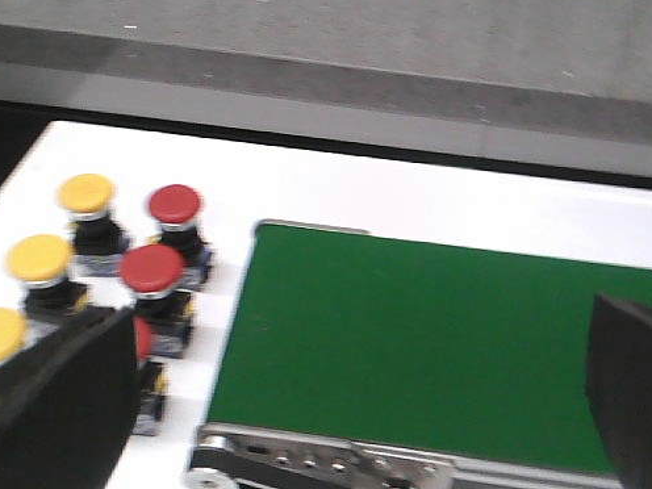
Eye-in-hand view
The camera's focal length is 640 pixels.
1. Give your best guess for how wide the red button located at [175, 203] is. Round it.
3 cm
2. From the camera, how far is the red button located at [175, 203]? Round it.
44 cm
